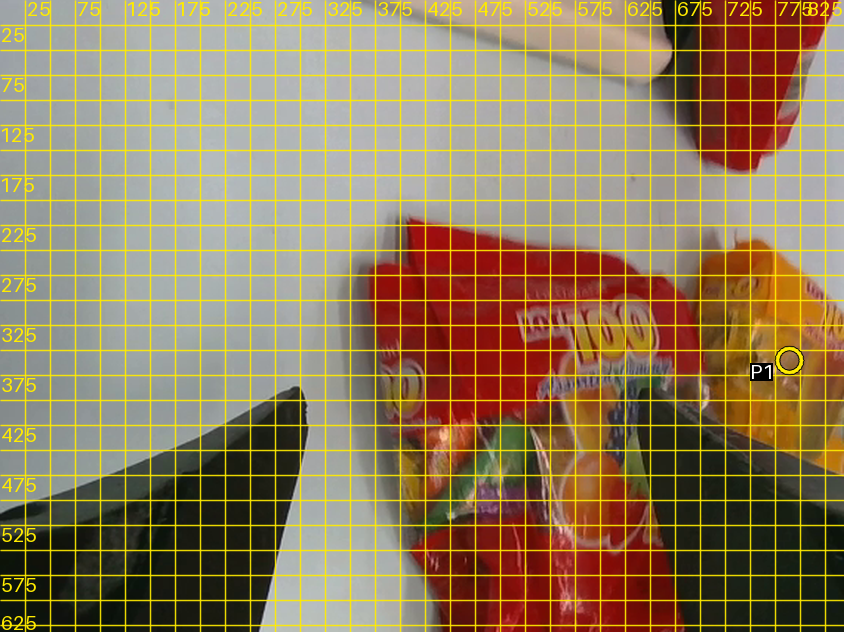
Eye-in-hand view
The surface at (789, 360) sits 261 mm from the gripper's fingertips.
